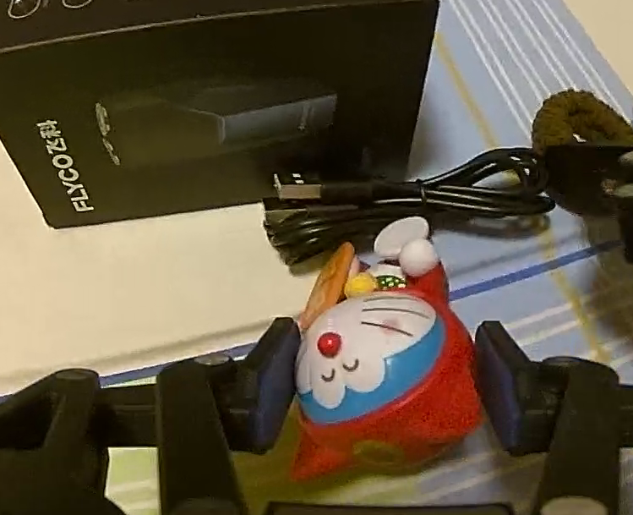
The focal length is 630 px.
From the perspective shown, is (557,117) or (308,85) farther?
(557,117)

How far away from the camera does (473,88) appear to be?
0.790 feet

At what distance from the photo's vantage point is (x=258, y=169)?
194 millimetres

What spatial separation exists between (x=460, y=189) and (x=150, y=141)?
9.6cm

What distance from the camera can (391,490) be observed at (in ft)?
0.54

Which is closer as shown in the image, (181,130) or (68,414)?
(68,414)

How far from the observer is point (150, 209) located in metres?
0.20

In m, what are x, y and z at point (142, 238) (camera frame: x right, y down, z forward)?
(-0.058, -0.006, 0.204)

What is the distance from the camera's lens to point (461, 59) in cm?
24.9

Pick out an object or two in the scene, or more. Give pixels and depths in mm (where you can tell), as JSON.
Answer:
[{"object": "black shaver box", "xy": [205, 77], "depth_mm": 160}, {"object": "coiled black USB cable", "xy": [408, 195]}, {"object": "hair tie", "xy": [564, 119]}]

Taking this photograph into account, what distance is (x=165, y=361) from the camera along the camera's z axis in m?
0.18

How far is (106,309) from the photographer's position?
0.19 m

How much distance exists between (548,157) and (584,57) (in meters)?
0.09

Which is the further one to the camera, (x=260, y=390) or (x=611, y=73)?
(x=611, y=73)

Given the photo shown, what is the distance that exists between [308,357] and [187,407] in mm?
49

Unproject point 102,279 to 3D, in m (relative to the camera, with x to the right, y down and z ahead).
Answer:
(-0.069, 0.008, 0.196)

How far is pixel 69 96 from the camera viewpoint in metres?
0.15

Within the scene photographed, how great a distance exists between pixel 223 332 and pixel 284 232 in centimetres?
3.5
